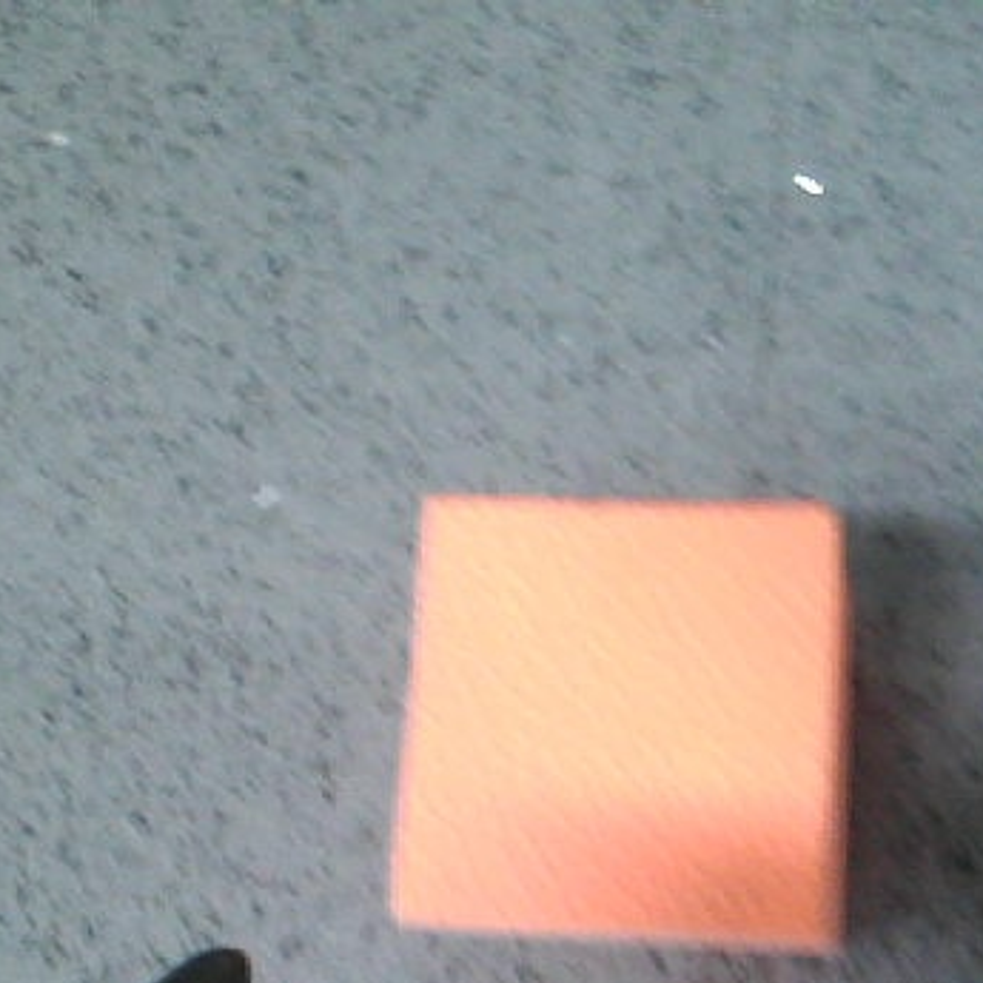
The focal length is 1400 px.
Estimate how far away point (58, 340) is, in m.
0.289
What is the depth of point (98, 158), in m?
0.298
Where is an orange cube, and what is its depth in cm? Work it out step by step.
Position in the image: (628, 725)
Edges: (409, 715), (848, 728)
Size in the image = √((848 − 409)² + (728 − 715)²) = 439 px
Physical size ≈ 6.2 cm
Distance = focal length × physical size ÷ size in the image = 1400 × 6.2 ÷ 439 = 19.8 cm
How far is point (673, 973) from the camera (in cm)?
24.5
